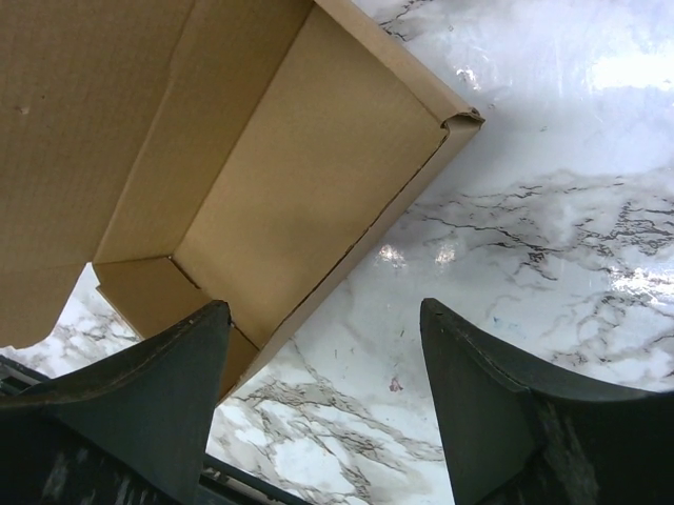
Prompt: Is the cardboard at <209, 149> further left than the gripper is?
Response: Yes

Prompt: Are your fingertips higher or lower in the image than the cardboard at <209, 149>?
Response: Lower

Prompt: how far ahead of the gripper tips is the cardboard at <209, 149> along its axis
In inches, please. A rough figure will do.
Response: Approximately 4 in

